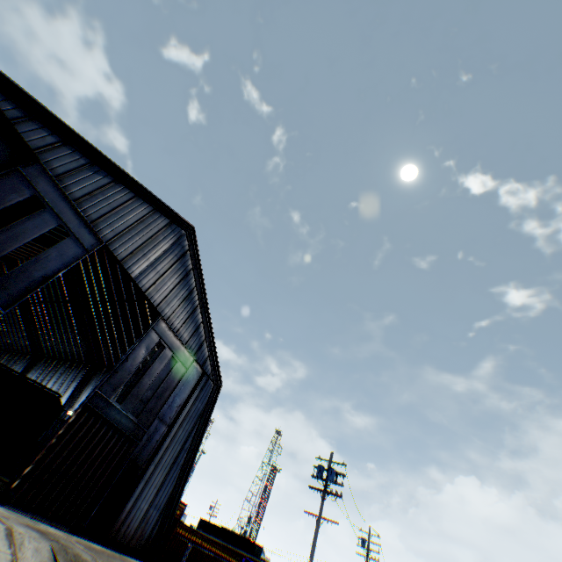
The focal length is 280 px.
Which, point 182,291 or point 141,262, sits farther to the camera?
point 182,291

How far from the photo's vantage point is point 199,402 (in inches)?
851

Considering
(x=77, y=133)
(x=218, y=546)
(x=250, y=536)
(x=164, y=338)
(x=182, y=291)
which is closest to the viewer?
(x=77, y=133)

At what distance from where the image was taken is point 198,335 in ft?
71.5

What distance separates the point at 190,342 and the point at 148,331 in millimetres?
3946

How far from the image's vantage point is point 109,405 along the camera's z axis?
607 inches

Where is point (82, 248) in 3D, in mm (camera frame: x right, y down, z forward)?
(-10313, -1707, 14570)

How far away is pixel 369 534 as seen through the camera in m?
30.2

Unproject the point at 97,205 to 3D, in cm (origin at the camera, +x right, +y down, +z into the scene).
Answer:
(-1012, -420, 1553)

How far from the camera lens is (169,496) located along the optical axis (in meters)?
18.8

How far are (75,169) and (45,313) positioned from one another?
28909mm

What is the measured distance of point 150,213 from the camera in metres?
18.5

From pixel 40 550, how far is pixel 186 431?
1164 centimetres

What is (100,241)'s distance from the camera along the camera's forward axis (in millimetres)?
15406

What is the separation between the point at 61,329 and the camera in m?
33.8

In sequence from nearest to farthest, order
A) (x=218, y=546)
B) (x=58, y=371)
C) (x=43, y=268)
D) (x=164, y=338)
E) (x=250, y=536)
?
(x=43, y=268), (x=164, y=338), (x=218, y=546), (x=58, y=371), (x=250, y=536)

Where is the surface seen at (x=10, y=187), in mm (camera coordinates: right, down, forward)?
(-11697, -4038, 12133)

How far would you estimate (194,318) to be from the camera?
2153 centimetres

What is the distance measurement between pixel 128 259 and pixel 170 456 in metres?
13.4

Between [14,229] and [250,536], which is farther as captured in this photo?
[250,536]

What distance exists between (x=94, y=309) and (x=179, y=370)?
16294 mm

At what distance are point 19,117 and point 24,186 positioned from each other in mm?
3176

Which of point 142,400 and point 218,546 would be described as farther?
point 218,546
